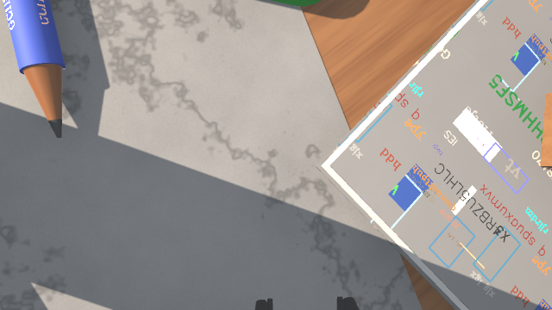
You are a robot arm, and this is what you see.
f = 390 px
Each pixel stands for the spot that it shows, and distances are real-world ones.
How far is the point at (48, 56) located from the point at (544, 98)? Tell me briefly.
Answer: About 8.8 inches apart.
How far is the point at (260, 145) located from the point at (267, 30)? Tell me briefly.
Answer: About 2.2 inches apart.
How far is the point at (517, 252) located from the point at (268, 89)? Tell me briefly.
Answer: About 5.5 inches apart.
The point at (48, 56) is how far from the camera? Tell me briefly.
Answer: 6.2 inches.
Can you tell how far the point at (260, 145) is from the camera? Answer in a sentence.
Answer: It's 7.3 inches away.
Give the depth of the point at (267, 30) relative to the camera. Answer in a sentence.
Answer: It's about 7.5 inches away.
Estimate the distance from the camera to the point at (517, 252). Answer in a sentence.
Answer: I'd estimate 7.2 inches.
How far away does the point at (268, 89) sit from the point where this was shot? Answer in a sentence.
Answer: The camera is 7.4 inches from the point at (268, 89).
